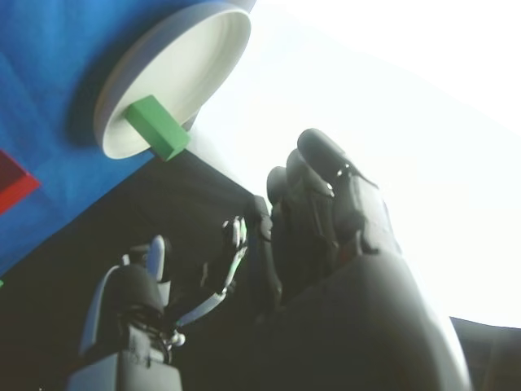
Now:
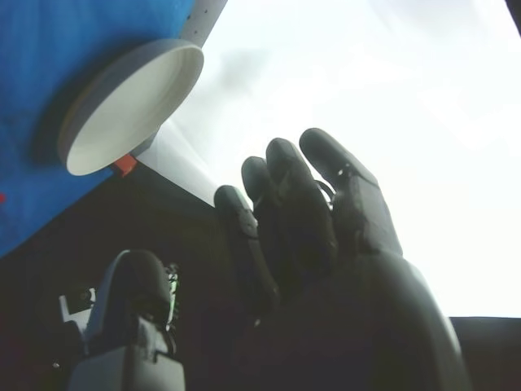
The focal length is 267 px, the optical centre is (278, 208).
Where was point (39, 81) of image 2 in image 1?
[68, 48]
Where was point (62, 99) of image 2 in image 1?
[96, 72]
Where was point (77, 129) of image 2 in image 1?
[113, 106]
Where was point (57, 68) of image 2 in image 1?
[88, 33]
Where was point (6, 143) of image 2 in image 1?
[37, 123]
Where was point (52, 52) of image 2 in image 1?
[81, 11]
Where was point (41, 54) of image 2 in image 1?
[67, 13]
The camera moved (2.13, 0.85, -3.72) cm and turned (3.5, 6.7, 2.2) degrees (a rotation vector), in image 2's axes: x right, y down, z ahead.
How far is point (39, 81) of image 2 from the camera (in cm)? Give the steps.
Match in image 1: (68, 48)
Lens distortion: too large to triangulate
Estimated depth ≈ 17.8 cm
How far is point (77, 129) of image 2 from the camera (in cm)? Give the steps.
Match in image 1: (113, 106)
Lens distortion: small
Without the rotation = (113, 106) rotated by (-3.5, -6.7, -2.2) degrees = (67, 124)
Shift in x = 67 − 77 = -10 px
Pixels from centre = 67 − 278 = -211 px
Depth = (focal length × move right − pixels from centre × move ahead) / shift = (267 × 2.13 − (-211) × (-3.72)) / (-10) = (568.71 − 784.92) / (-10) = -216.21 / (-10) = 21.6 cm
